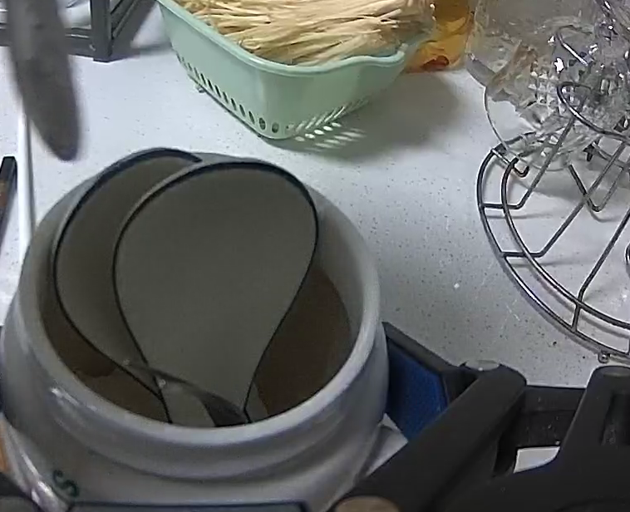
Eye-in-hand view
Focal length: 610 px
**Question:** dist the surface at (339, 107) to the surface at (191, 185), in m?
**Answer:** Approximately 0.221 m

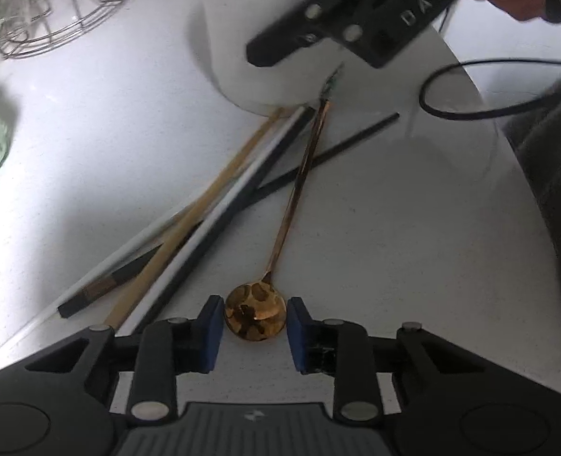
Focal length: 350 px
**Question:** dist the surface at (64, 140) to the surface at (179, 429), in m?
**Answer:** Approximately 0.219 m

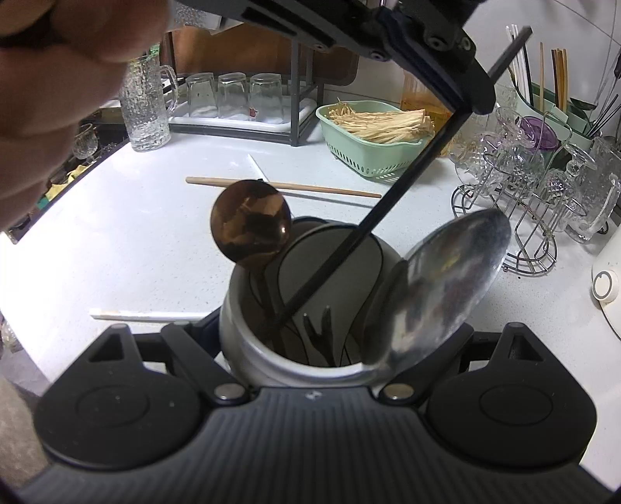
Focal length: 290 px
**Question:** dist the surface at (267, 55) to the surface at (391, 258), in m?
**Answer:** Approximately 0.449 m

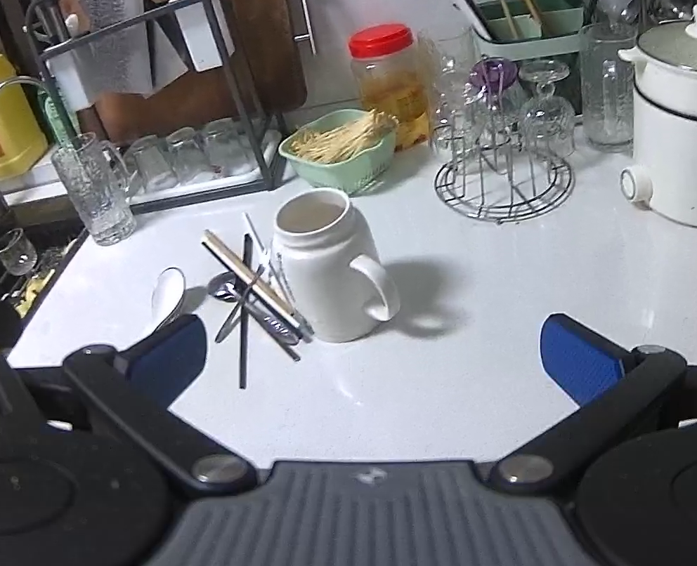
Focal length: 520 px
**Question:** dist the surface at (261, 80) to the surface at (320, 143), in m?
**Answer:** Approximately 0.142 m

